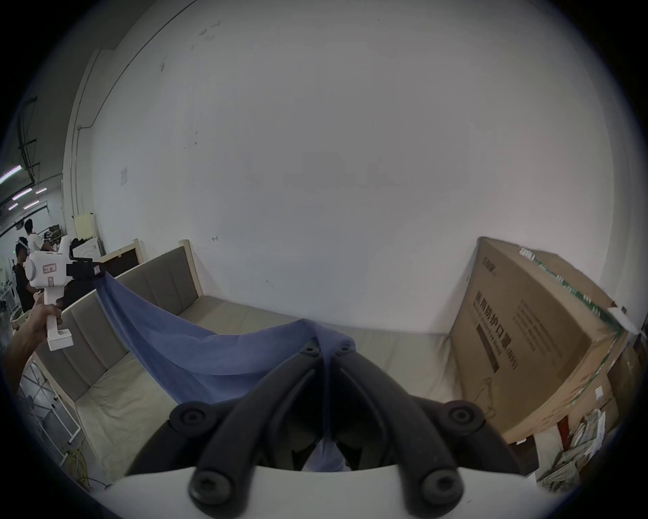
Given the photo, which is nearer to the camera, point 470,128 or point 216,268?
point 470,128

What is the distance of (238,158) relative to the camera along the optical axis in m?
0.73

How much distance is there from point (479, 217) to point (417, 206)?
266 millimetres

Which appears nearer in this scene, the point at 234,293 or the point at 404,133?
the point at 404,133

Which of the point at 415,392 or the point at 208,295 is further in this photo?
the point at 208,295

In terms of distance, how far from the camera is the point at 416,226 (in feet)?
2.16

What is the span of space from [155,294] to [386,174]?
1250mm

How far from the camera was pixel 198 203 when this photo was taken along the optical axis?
0.88 meters

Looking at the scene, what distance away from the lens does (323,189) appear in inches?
27.56

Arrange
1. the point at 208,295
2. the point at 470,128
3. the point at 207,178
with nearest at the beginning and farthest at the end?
the point at 470,128, the point at 207,178, the point at 208,295

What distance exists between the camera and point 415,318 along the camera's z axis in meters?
0.80

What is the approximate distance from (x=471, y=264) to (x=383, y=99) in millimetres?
723

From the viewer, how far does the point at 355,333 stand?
83.7 cm

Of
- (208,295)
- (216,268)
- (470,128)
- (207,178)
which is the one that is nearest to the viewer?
(470,128)

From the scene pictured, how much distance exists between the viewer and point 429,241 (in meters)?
0.66

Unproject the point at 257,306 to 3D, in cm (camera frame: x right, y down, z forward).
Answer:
(-37.9, 26.4, 102.5)

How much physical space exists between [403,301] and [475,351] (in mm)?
376

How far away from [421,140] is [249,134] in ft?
2.28

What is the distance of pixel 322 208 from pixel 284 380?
70.7cm

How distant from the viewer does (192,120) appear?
70.5 centimetres

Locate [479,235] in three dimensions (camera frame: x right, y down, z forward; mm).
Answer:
(614, -95, 591)

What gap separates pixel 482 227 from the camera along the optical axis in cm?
57.7

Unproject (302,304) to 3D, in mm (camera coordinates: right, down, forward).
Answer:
(-104, 222, 930)
